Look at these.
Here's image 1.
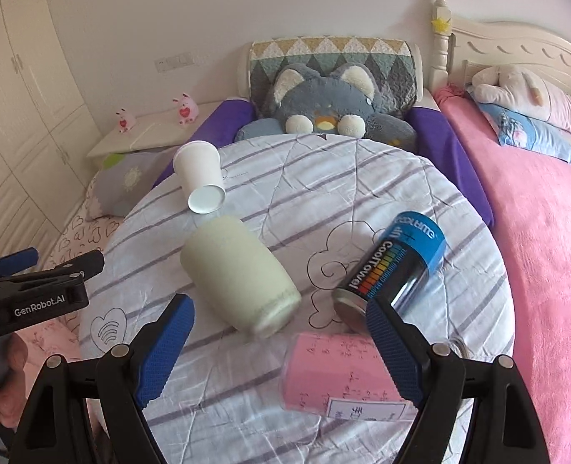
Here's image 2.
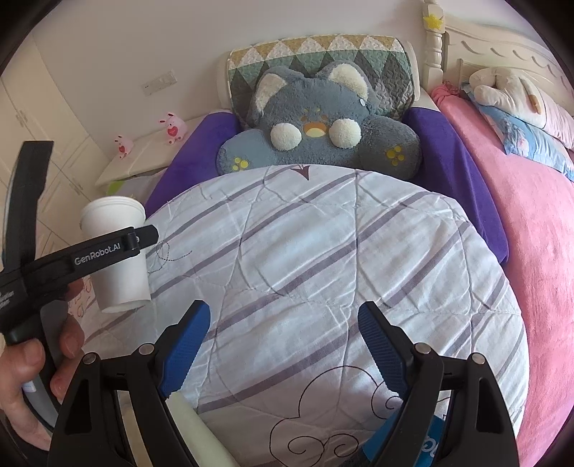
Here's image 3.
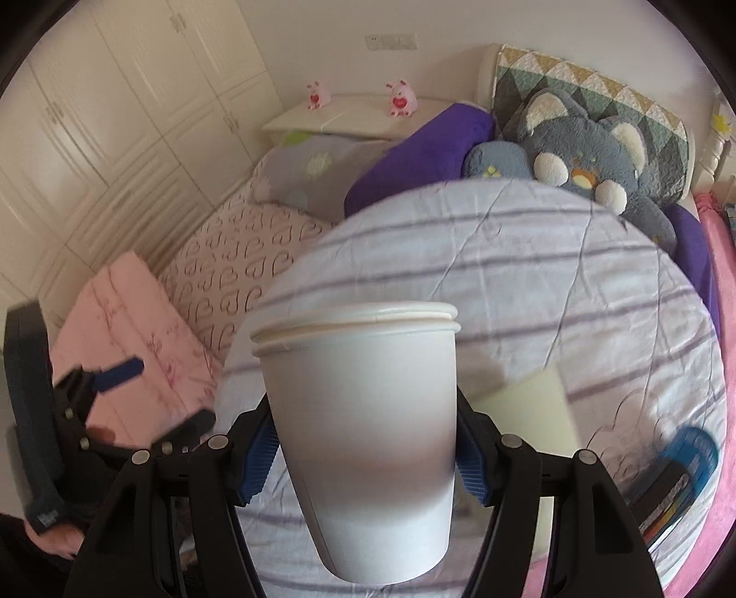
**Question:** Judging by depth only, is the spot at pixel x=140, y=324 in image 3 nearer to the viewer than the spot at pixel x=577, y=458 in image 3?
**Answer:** No.

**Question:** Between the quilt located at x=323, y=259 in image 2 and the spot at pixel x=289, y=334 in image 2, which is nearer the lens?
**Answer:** The spot at pixel x=289, y=334 in image 2.

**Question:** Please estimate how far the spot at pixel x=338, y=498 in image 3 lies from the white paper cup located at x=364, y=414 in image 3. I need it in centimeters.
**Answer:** About 2.8 cm.

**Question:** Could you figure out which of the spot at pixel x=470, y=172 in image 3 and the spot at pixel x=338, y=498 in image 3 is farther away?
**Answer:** The spot at pixel x=470, y=172 in image 3.

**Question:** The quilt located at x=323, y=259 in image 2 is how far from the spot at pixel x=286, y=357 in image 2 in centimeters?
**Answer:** About 8.7 cm.

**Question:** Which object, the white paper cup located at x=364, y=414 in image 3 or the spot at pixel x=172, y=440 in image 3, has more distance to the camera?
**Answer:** The spot at pixel x=172, y=440 in image 3.

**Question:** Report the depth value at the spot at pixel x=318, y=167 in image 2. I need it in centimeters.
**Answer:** About 25.1 cm.

